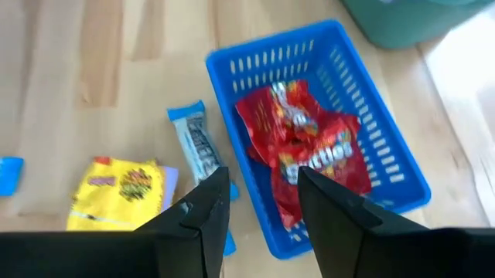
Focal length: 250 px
What's the approach-axis offset to the blue basket located at <308, 53> from the fingertips? In inches, please.
=> 5.4
Where do I need to move, side to side and up and down, to be pointing at the blue basket located at <308, 53>? In inches, please.
=> 1.7 to the right / 1.8 up
need to line up on the yellow pack located at <119, 194>, how much each way
In inches, please.
=> 4.1 to the left / 2.0 down
